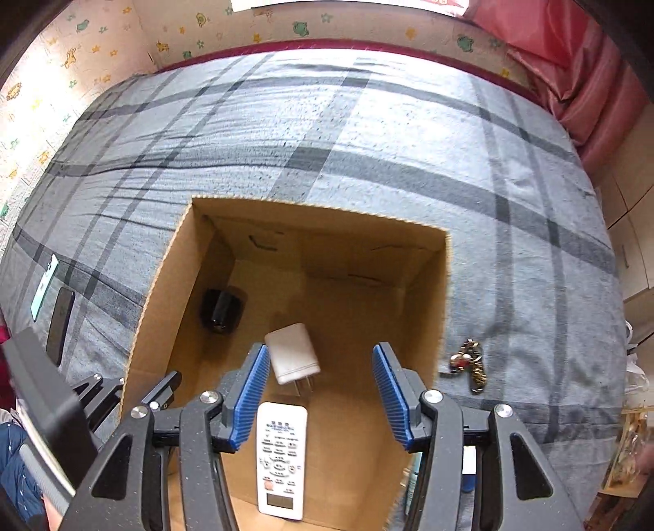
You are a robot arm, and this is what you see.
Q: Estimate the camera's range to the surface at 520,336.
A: 23.1 centimeters or so.
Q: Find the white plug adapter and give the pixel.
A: 291,353
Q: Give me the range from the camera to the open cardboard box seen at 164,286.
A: It's 17.7 centimeters away.
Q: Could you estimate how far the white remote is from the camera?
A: 19.0 centimeters or so.
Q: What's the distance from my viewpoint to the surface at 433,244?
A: Depth: 17.0 centimeters.
